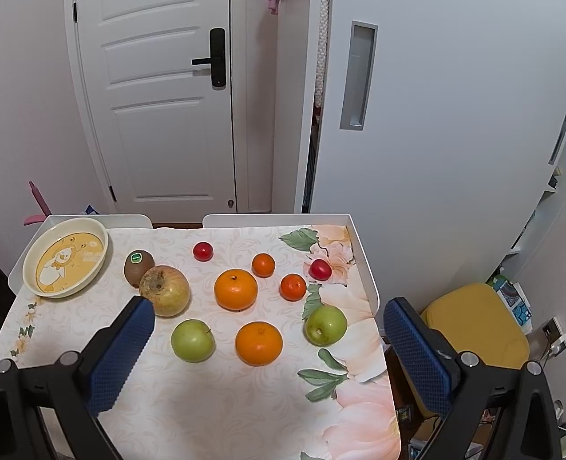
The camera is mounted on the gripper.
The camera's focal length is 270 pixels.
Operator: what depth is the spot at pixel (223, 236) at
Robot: 48.0cm
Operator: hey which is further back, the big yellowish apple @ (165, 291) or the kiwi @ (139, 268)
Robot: The kiwi
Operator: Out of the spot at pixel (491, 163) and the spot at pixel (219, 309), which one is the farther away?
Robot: The spot at pixel (491, 163)
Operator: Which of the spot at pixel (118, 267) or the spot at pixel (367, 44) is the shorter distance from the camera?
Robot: The spot at pixel (367, 44)
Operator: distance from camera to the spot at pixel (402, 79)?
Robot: 39.6cm
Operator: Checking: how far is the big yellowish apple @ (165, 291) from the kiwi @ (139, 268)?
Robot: 8.8cm
